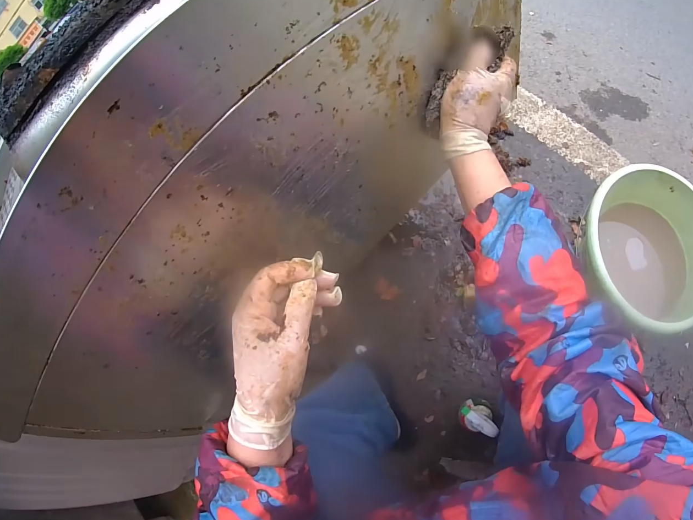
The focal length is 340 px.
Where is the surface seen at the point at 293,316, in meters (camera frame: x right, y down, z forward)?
(-0.040, 0.043, 0.249)

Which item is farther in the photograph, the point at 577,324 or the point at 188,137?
the point at 577,324

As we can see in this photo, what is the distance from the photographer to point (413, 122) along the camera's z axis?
33.4 cm

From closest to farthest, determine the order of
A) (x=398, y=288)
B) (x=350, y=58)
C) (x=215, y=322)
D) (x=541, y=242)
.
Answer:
(x=350, y=58), (x=541, y=242), (x=215, y=322), (x=398, y=288)

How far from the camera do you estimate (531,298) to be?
10.75 inches

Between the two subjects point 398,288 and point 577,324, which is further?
point 398,288

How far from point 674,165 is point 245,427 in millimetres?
1236

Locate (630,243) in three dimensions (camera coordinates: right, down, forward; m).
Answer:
(0.589, -0.024, 0.518)

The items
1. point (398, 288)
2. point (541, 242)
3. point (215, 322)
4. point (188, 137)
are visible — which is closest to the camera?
point (188, 137)

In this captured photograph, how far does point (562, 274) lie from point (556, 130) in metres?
0.828

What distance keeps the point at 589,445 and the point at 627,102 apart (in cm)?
119.9

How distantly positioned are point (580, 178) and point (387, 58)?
31.91 inches

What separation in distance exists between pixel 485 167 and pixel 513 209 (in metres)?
0.048

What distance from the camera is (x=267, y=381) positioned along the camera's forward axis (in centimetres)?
23.1

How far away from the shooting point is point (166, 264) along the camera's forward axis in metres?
0.233

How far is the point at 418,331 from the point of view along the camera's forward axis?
802 millimetres

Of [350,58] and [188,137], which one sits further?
[350,58]

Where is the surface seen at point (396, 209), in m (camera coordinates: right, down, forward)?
(0.063, -0.065, 0.424)

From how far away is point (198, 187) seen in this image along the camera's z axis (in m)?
0.214

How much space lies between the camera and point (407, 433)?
0.715 m

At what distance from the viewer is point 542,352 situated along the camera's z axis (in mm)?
253

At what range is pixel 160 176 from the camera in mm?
187

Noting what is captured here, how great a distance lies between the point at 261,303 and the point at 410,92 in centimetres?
24.1
